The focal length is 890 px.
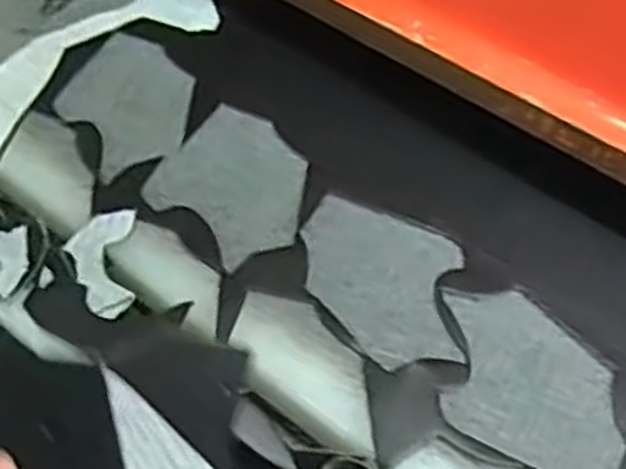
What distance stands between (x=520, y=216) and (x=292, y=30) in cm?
23.2

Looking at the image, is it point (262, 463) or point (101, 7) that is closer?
point (262, 463)

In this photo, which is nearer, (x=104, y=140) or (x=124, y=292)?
(x=124, y=292)

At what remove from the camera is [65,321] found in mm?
555

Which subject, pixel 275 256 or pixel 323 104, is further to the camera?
pixel 323 104

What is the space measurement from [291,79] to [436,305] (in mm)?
225

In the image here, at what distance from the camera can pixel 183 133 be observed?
0.639 metres

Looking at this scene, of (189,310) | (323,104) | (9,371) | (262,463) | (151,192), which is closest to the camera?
(9,371)

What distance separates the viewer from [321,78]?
683 millimetres

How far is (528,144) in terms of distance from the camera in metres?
0.637

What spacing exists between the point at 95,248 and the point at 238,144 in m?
0.131

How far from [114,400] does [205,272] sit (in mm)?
174

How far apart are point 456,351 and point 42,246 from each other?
0.890ft

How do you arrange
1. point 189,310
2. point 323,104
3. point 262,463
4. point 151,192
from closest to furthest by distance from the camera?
point 262,463 < point 189,310 < point 151,192 < point 323,104

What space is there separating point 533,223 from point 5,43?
0.424m

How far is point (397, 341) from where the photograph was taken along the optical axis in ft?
1.756

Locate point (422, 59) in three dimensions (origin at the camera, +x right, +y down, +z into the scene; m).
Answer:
(0.074, -0.119, 0.618)

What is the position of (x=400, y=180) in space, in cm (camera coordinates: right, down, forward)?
(6.1, -3.7, 62.6)

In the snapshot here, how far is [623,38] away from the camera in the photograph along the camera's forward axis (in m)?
0.533

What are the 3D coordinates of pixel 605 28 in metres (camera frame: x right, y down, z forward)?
(0.171, -0.121, 0.537)

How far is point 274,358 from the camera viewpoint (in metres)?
0.524

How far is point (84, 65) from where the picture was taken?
0.666 m

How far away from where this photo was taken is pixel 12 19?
2.322 feet
